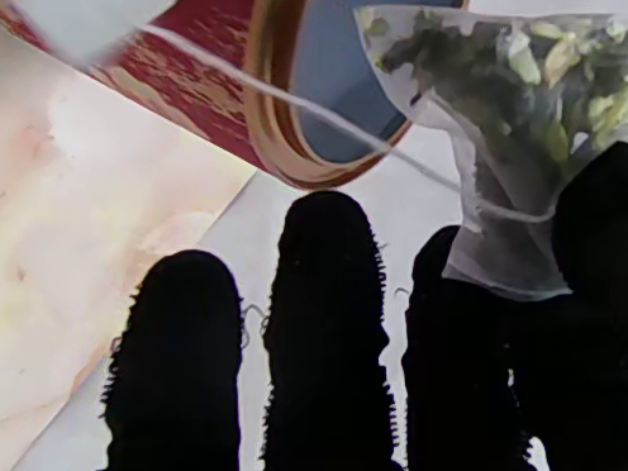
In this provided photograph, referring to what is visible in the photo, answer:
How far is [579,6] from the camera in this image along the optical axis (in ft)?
1.608

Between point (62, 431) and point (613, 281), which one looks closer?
point (613, 281)

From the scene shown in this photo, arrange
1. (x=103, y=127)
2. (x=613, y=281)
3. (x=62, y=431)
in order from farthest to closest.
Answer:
(x=62, y=431)
(x=103, y=127)
(x=613, y=281)

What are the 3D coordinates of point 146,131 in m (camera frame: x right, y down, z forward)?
(-0.085, -0.057, 0.393)

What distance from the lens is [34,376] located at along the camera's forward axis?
1.360ft

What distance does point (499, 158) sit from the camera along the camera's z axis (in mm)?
94

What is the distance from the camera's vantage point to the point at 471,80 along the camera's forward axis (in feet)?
0.305

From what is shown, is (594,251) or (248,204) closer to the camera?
(594,251)

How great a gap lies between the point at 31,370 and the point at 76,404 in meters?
0.044

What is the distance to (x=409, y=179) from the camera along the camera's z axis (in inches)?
18.01

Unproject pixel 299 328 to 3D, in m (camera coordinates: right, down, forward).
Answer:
(-0.001, 0.014, 0.112)

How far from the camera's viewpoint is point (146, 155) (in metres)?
0.401

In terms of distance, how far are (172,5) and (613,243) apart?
0.115 metres

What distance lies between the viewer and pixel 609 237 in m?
0.073

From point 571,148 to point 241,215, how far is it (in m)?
0.393

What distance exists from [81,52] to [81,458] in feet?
0.984

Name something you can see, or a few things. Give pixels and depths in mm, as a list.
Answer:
- tea bag [529,93]: 89 mm

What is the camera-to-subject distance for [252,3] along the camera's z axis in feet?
0.472
